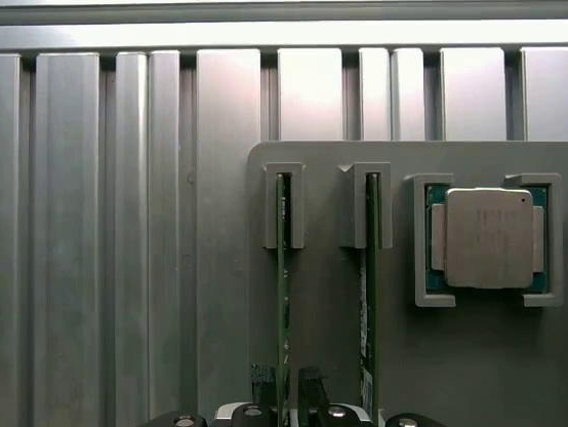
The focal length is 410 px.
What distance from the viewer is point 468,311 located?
18.7 cm

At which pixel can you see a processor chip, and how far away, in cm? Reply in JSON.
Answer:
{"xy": [483, 236], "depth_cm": 17.5}

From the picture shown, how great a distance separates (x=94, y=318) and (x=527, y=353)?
204 mm

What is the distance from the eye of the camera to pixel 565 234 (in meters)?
0.192

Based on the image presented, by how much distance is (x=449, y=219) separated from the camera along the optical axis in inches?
6.90

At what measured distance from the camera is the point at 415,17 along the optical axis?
0.204 meters

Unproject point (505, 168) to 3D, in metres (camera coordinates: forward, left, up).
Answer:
(0.193, -0.104, 0.021)

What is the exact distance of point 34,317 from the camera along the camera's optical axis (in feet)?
0.613

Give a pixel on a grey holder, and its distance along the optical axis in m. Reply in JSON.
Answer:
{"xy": [330, 323], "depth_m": 0.184}

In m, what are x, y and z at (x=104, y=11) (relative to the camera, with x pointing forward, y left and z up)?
(0.198, 0.089, 0.100)

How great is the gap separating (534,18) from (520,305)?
0.141 m

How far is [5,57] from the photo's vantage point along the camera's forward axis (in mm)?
194

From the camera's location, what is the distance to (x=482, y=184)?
0.192 meters

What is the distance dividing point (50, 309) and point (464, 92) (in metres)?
0.226

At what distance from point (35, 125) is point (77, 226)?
5.5cm

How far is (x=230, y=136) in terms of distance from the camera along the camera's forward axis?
0.195 meters
